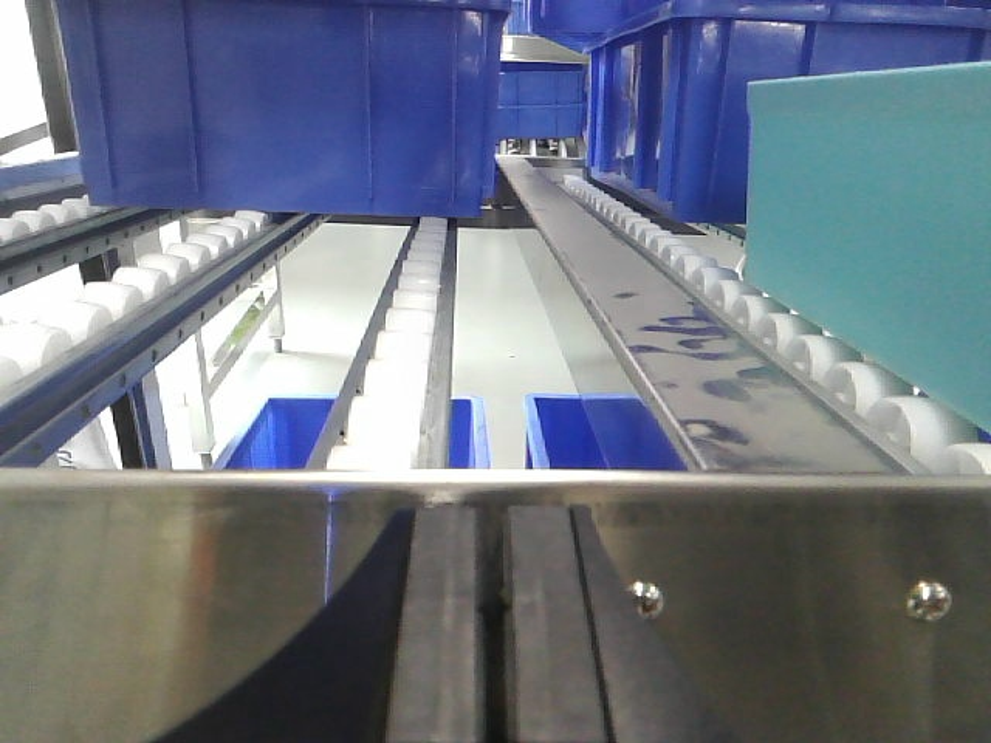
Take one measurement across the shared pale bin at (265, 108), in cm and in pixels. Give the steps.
Physical span ≈ 32.2 cm
Endpoints: (75, 108), (494, 108)
Span in the image = 494 - 75 = 419 px
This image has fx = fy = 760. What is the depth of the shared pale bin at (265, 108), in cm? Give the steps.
Distance from the camera = focal length × physical span / span in the image = 760 × 32.2 / 419 = 58.4 cm
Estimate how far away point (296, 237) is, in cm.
70.1
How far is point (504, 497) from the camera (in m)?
0.158
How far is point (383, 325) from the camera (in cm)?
37.3
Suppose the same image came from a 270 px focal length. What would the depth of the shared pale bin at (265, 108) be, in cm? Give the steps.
Distance from the camera = focal length × physical span / span in the image = 270 × 32.2 / 419 = 20.7 cm
